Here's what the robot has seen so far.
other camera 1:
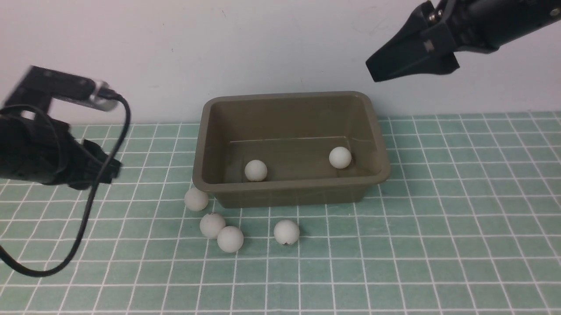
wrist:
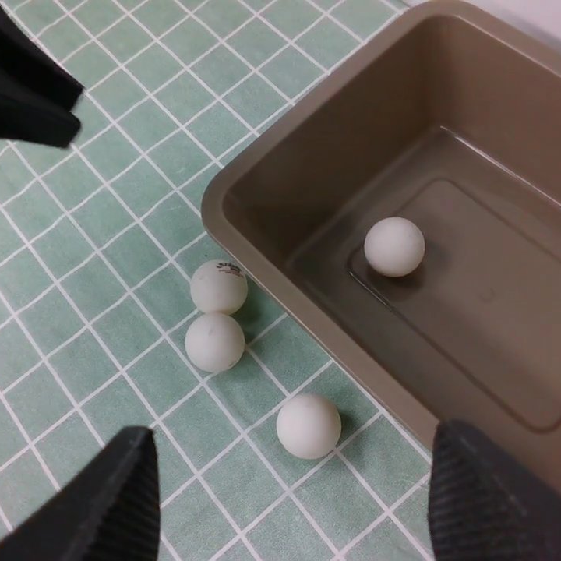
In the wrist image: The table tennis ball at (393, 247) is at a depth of 471 mm.
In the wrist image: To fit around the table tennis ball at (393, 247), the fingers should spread 41 mm.
